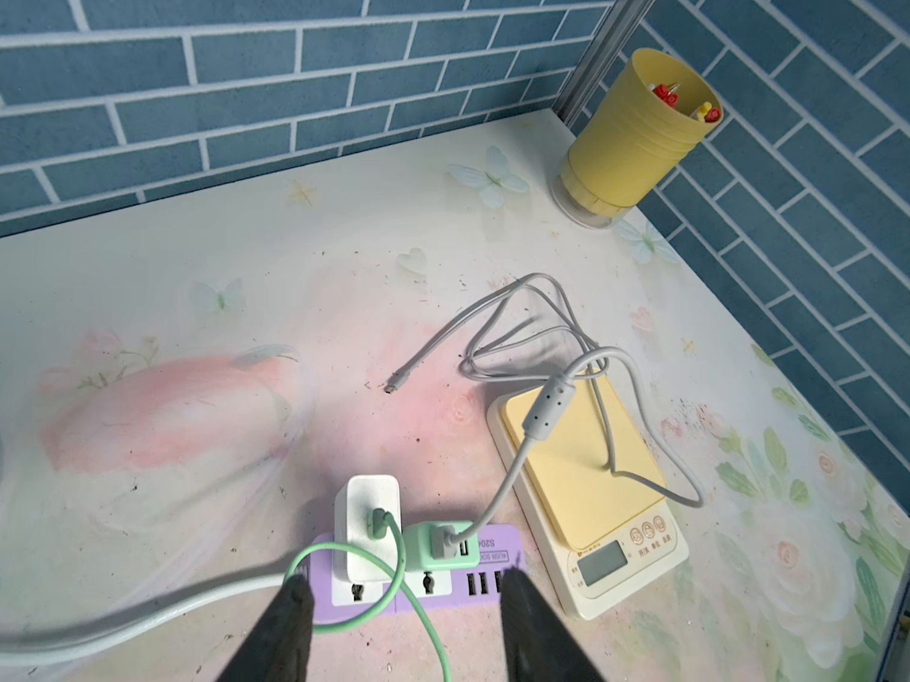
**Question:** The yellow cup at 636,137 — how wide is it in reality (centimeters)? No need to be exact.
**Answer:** 10 centimeters

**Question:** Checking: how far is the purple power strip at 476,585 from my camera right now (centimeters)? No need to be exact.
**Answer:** 29 centimeters

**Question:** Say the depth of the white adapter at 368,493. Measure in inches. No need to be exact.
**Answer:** 9 inches

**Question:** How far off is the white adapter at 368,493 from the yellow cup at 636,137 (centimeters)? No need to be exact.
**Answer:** 44 centimeters

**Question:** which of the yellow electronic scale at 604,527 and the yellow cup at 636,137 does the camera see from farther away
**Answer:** the yellow cup

